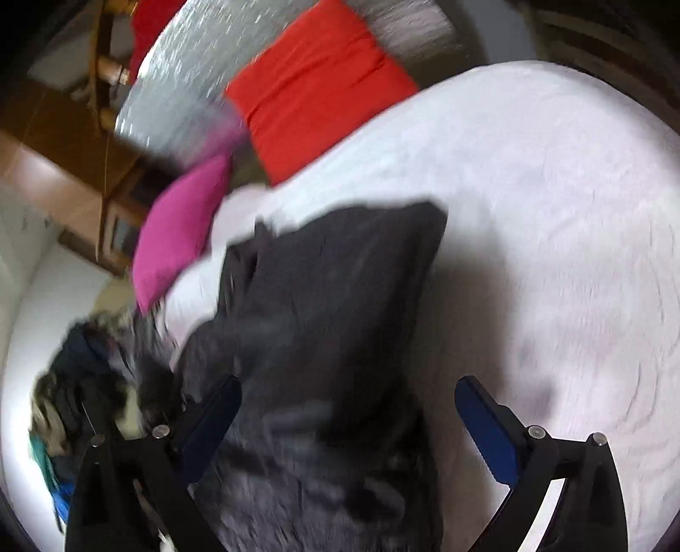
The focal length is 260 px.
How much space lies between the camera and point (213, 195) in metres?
0.53

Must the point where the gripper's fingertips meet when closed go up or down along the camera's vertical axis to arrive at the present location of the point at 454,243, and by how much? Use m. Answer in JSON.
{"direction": "up", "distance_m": 0.079}

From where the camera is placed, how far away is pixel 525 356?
11.9 centimetres

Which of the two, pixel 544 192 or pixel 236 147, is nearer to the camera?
pixel 544 192

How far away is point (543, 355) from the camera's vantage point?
0.365 ft

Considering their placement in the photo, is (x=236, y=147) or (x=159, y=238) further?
(x=236, y=147)

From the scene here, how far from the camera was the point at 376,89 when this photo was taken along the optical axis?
36.0 cm

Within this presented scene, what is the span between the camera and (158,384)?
0.42 meters

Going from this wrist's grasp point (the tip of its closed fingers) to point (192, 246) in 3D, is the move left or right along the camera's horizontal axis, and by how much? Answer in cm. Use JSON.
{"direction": "left", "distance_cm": 29.7}

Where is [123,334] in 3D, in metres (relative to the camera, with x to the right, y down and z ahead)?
(-0.778, 0.123, 0.669)

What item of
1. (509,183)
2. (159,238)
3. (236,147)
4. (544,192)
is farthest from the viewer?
(236,147)

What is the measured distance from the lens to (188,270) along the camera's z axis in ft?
1.67

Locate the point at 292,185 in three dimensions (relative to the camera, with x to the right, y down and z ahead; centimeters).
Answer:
(-10.1, -22.3, 46.6)

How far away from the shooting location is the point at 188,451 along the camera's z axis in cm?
6.1

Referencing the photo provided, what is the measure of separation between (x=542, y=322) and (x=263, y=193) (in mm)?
553

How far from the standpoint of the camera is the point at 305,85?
0.40m

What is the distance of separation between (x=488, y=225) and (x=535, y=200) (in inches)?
1.74

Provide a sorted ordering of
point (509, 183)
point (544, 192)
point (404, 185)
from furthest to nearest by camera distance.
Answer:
point (404, 185) > point (509, 183) > point (544, 192)

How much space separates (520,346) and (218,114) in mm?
878

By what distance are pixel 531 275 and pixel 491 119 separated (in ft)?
0.66

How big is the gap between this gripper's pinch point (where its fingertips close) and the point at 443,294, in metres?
0.09

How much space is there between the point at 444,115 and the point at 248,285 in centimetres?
35.0

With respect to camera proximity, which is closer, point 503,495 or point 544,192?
point 503,495

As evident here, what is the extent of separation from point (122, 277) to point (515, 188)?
135.5 cm

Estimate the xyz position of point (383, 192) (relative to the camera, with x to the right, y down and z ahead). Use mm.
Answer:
(43, -118, 270)

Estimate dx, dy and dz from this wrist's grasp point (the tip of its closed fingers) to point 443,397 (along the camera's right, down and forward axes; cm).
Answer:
(5.9, 2.3, 1.4)

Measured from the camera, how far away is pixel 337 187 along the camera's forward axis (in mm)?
342
